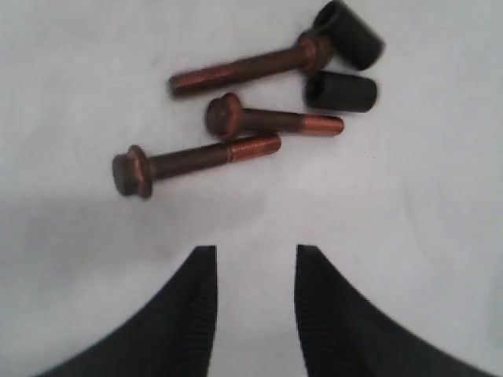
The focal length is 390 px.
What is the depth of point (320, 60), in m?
0.177
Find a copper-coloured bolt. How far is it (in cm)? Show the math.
Position in the image: (311, 53)
Opposite edges: (177, 96), (331, 45)
Size in the image = √((331 - 177)² + (96 - 45)²) = 162 px
Actual size ≈ 7.4 cm
Depth = focal length × actual size / size in the image = 390 × 7.4 / 162 = 17.8 cm
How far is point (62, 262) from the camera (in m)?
0.145
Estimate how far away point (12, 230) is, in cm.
13.7
